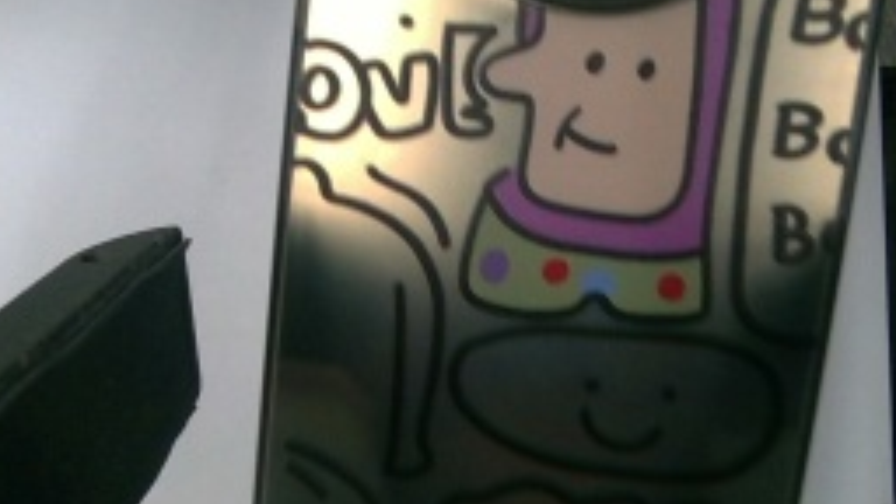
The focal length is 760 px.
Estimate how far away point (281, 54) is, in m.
0.261
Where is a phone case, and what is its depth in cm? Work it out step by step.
Pixel: (568, 169)
Opposite edges: (284, 178), (841, 237)
Span in the image = sqrt((841 - 284)^2 + (237 - 178)^2) = 560 px
Physical span ≈ 7.7 cm
Distance = focal length * physical span / span in the image = 760 * 7.7 / 560 = 10.4 cm
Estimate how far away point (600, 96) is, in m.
0.102
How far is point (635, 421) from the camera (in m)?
0.108
